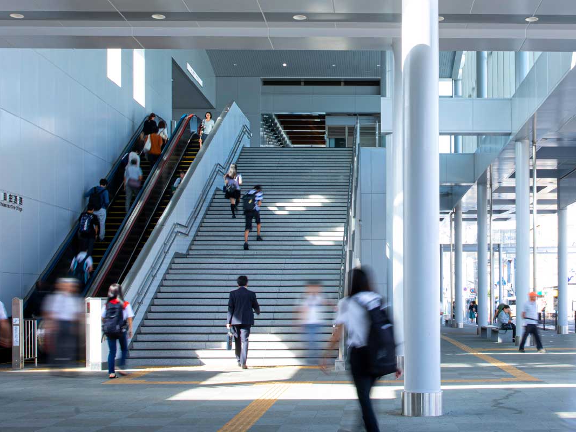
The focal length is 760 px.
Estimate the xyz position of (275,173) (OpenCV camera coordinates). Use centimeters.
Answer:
(-37, -121, 2175)

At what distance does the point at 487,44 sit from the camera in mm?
11017

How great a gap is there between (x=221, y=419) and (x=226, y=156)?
1581 cm

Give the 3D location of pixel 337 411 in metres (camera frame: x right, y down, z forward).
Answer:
(0.49, 1.96, 7.67)

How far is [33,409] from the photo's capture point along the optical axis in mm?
7942

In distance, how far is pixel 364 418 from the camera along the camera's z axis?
18.0 ft

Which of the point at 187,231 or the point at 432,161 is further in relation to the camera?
the point at 187,231

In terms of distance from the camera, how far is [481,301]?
82.7 feet

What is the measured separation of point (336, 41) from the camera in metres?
11.2

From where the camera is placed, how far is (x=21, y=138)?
50.9 ft

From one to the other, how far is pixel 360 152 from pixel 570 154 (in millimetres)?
6476

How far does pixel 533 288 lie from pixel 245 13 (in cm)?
1072

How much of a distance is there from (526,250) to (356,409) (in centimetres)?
1189

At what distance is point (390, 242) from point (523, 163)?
14.7 ft

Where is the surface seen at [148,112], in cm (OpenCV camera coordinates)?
(-474, -353, 2567)

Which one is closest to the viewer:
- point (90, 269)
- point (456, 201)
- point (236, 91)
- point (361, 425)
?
point (361, 425)

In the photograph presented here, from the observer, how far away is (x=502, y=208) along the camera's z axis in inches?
1376

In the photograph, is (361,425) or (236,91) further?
(236,91)

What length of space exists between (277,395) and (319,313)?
4580 millimetres

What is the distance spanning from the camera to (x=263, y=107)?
3867cm

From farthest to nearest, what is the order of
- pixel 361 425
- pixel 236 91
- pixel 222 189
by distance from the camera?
1. pixel 236 91
2. pixel 222 189
3. pixel 361 425

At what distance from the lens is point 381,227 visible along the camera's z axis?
25178 mm

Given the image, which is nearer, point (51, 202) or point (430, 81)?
point (430, 81)
